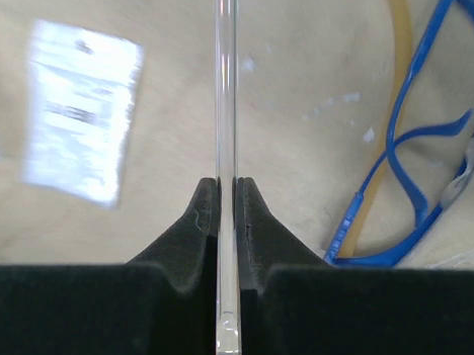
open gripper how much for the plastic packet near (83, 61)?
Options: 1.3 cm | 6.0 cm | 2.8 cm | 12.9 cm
6.0 cm

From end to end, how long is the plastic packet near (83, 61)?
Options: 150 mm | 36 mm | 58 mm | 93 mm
93 mm

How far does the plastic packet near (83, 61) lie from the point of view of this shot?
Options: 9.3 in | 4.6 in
9.3 in

